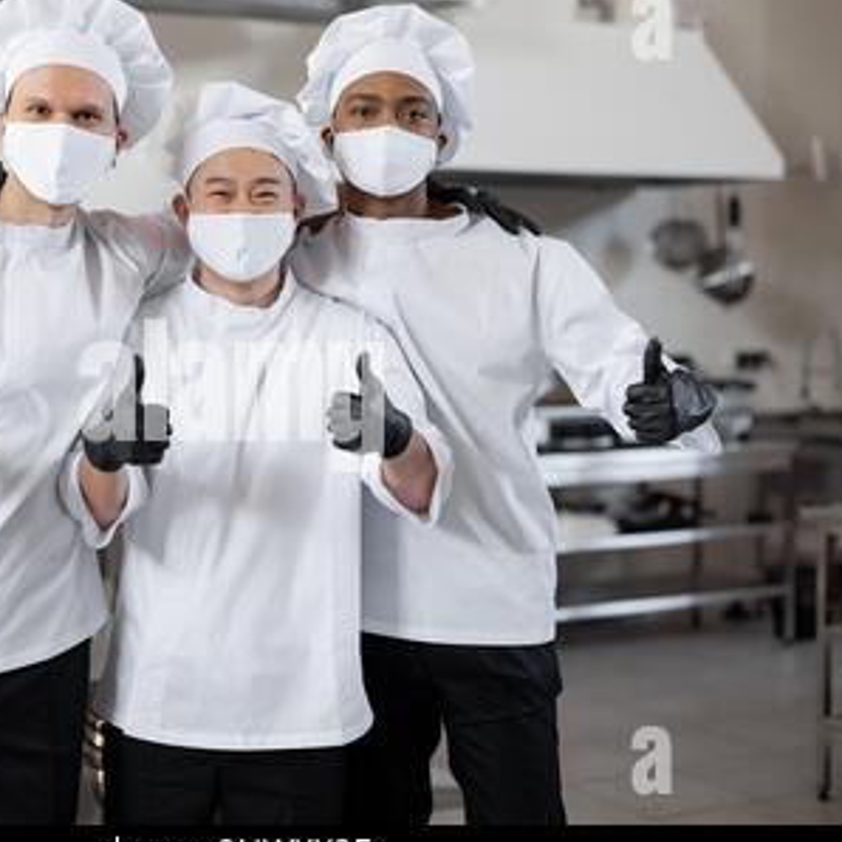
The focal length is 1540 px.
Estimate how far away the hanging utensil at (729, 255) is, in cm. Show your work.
Edges: (740, 196), (713, 300)
True size ≈ 37.1 cm
Size in pixels = √((740 - 713)² + (300 - 196)²) = 107 px
Distance from the camera = focal length × true size / size in pixels = 1540 × 37.1 / 107 = 534.0 cm
